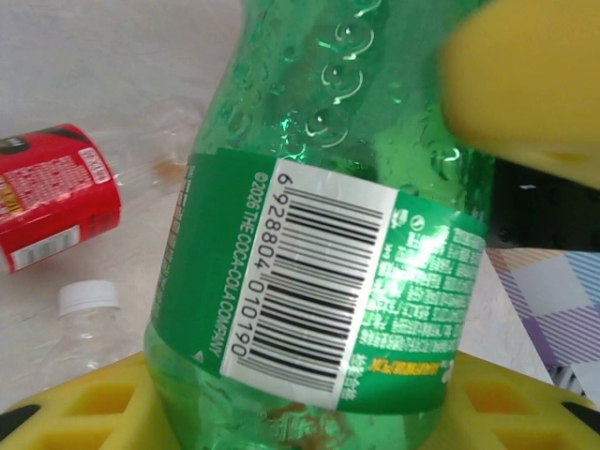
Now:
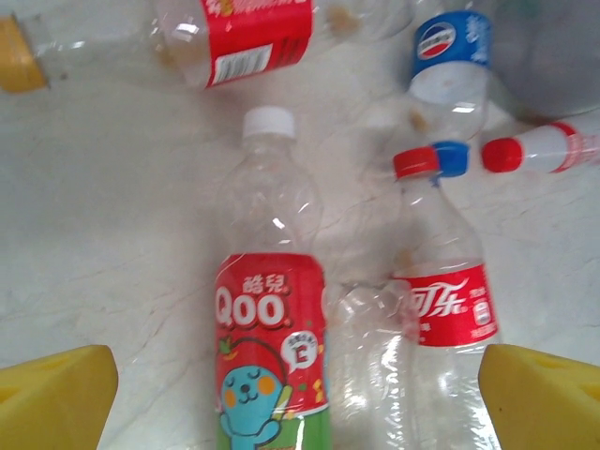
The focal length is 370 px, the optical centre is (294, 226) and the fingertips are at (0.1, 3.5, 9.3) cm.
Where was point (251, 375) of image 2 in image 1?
out of view
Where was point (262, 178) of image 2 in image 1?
[79, 359]
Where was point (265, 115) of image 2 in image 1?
[81, 291]
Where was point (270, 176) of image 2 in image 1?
[88, 355]
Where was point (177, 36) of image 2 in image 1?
out of view
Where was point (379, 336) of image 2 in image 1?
out of view
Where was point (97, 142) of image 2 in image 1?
out of view
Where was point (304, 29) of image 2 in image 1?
[111, 204]
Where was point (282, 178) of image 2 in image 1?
[106, 351]
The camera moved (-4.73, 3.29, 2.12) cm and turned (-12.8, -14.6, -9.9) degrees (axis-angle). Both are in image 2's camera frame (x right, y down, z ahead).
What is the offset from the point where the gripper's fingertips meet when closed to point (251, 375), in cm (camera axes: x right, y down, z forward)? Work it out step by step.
Match in image 1: out of view, so can't triangulate
Depth ≈ 17.0 cm
Right of the camera = (x - centre x) × depth / focal length = (251 - 294) × 17.0 / 370 = -2.0 cm
Down from the camera = (y - centre y) × depth / focal length = (375 - 226) × 17.0 / 370 = 6.8 cm
From the fingertips = (right, down, depth) - fingertips = (-2.0, 6.8, 17.0) - (0.1, 3.5, 9.3) = (-2.1, 3.3, 7.7) cm
Would closing now pinch that exact spot? no
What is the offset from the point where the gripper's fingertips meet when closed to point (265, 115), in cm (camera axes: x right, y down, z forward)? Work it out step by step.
Match in image 1: (81, 291)
Lens distortion: small
With the camera's turn undone = (81, 291) rotated by (12.8, 14.6, 9.9) degrees = (193, 179)
Disparity in x = 193 - 265 = -72 px
Pixels from centre = 193 - 294 = -101 px
Depth = (focal length × move right - pixels from centre × move ahead) / disparity = (370 × (-4.73) - (-101) × 2.12) / (-72) = (-1750.1 - (-214.12)) / (-72) = -1535.98 / (-72) = 21.3 cm
Right of the camera = (x - centre x) × depth / focal length = (265 - 294) × 21.3 / 370 = -1.7 cm
Down from the camera = (y - centre y) × depth / focal length = (115 - 226) × 21.3 / 370 = -6.4 cm
From the fingertips = (right, down, depth) - fingertips = (-1.7, -6.4, 21.3) - (0.1, 3.5, 9.3) = (-1.8, -9.9, 12.0) cm
Would closing now pinch that exact spot? no
